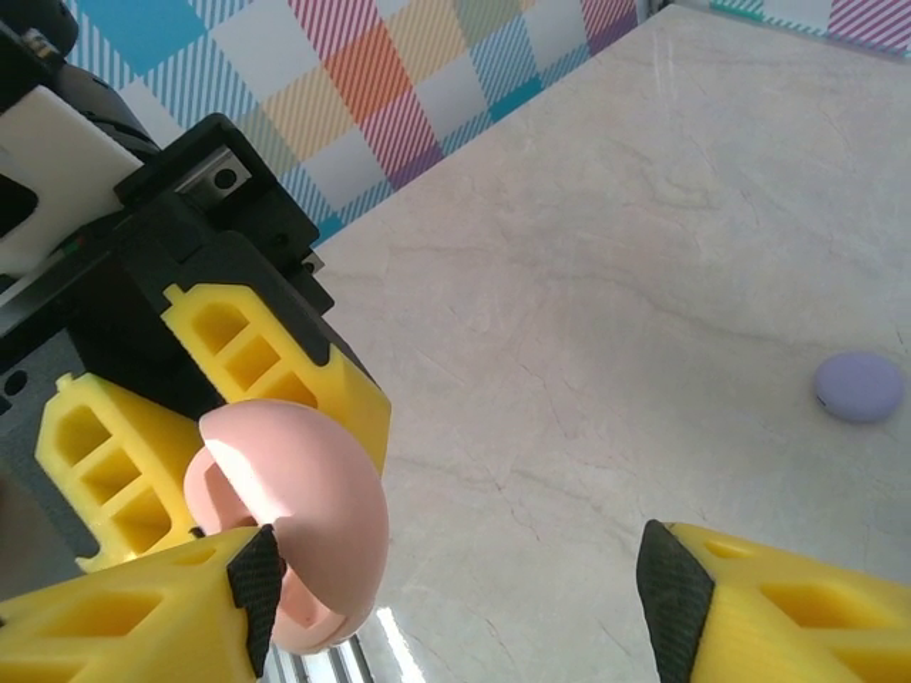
Q: in the gripper's own frame, how should the end effector translate to align with the pink lid? I need it in meters. Roughly is fine. Reply in plain English.
About 0.03 m to the left and 0.00 m up.
Along the gripper's forward direction, how far do the fingertips have left to the purple case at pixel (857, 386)? I need it in meters. Roughly is fine. Reply in plain English.
The purple case is 0.25 m ahead.
Quick one: lateral offset from the jaws to the purple case? I need it in meters. Roughly is fine. Reply in plain English.
Something like 0.27 m to the right.
